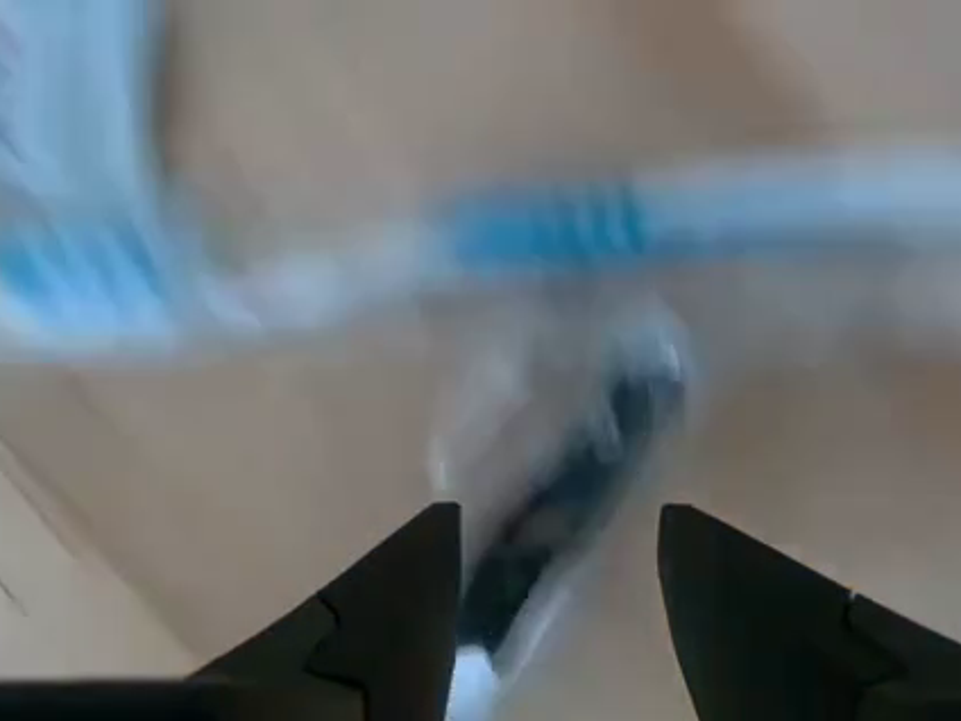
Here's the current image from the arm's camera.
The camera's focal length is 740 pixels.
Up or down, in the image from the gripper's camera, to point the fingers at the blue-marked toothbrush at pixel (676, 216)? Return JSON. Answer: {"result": "up"}
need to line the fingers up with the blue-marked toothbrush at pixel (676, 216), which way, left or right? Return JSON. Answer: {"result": "right"}
